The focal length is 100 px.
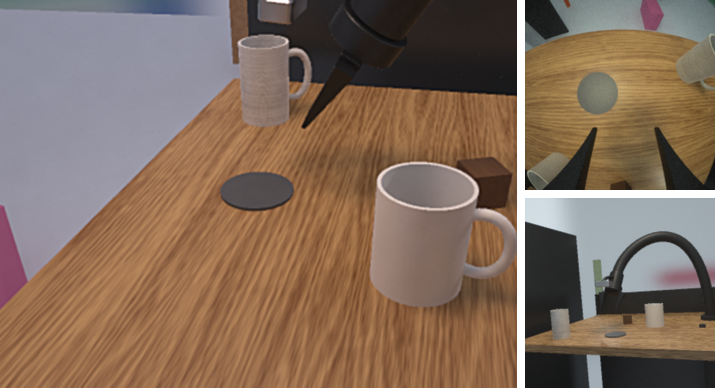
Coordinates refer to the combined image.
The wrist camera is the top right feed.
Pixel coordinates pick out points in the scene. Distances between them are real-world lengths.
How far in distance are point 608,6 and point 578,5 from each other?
670mm

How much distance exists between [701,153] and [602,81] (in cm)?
34.6

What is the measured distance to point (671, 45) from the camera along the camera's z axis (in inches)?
7.99

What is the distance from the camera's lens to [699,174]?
16.8cm

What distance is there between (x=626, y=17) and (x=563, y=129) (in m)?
1.65

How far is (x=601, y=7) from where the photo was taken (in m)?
1.21

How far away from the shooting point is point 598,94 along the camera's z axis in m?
0.19

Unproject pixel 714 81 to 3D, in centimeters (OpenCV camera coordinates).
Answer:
(29.4, -4.1, 19.6)

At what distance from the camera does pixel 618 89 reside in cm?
19.2

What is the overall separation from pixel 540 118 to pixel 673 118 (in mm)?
322

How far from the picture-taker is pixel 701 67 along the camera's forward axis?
0.395 ft

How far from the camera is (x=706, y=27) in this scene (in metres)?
1.22

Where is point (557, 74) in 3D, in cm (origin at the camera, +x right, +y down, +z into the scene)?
(-15.1, -4.9, 19.5)

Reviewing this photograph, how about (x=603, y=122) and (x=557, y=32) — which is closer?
(x=603, y=122)

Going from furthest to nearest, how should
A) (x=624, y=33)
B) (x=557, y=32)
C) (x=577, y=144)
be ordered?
1. (x=557, y=32)
2. (x=624, y=33)
3. (x=577, y=144)

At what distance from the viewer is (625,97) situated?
0.19 meters

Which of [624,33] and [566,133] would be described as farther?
[624,33]

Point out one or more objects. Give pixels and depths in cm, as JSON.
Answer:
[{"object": "mug", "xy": [705, 63], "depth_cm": 10.8}, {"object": "coaster", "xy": [597, 93], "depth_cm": 18.7}]
